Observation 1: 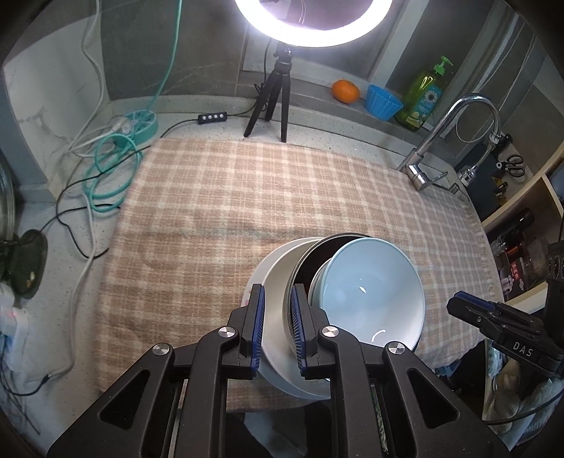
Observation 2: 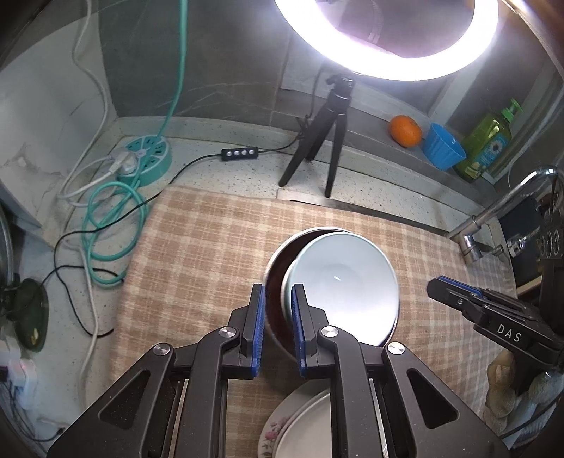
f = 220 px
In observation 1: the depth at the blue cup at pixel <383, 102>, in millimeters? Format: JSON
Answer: {"answer_mm": 445}
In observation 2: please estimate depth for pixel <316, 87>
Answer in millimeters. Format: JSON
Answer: {"answer_mm": 393}
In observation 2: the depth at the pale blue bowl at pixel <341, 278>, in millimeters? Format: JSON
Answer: {"answer_mm": 193}
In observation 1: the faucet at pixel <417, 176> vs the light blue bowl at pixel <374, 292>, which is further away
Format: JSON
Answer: {"answer": "faucet"}
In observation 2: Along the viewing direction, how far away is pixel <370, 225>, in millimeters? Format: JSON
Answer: {"answer_mm": 329}
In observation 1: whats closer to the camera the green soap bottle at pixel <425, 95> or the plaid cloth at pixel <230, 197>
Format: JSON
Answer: {"answer": "plaid cloth"}
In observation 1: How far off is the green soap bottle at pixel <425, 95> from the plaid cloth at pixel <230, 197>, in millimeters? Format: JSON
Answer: {"answer_mm": 601}
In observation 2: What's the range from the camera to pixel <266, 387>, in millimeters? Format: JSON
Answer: {"answer_mm": 199}
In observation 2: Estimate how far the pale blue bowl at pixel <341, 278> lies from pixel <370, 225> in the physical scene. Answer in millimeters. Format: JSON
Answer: {"answer_mm": 173}
